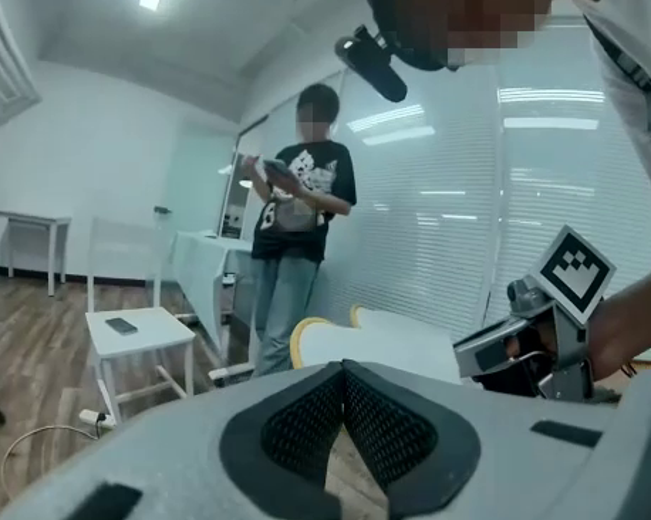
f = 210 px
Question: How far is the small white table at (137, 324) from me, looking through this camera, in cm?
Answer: 72.0 cm

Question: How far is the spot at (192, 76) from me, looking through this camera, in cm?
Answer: 209.0 cm

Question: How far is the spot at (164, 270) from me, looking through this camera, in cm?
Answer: 236.7 cm

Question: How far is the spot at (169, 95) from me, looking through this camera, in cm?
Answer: 198.1 cm

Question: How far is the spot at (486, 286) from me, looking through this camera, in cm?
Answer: 74.5 cm

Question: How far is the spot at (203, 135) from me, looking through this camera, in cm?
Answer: 242.1 cm

